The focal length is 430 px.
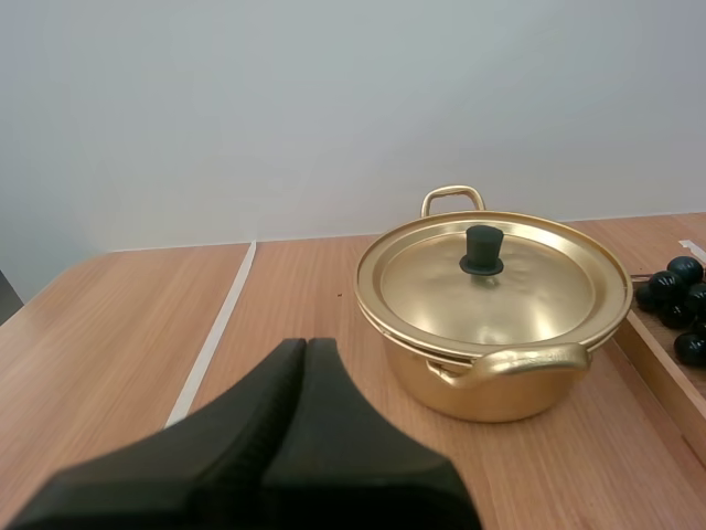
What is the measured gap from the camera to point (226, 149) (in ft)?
1.49

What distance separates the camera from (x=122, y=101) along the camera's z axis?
1.407ft

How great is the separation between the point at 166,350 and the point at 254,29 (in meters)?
0.30

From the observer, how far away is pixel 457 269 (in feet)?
0.92

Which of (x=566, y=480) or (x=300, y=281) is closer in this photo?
(x=566, y=480)

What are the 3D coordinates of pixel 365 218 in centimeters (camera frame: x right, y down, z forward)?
(0.5, -5.2, 49.2)

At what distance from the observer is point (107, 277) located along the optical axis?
1.551 feet

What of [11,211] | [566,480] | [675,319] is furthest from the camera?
[11,211]

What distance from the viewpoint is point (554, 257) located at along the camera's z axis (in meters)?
0.29

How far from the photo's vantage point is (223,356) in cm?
34.2

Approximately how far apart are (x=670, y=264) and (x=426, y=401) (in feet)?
0.69

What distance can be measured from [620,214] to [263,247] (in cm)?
40.8

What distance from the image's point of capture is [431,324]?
247 millimetres

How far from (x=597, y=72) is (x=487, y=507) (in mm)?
397

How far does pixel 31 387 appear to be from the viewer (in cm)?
33.0

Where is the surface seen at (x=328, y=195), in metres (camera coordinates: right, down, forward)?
(-0.036, -0.076, 0.479)

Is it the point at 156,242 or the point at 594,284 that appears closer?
the point at 594,284

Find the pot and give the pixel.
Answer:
[491,381]
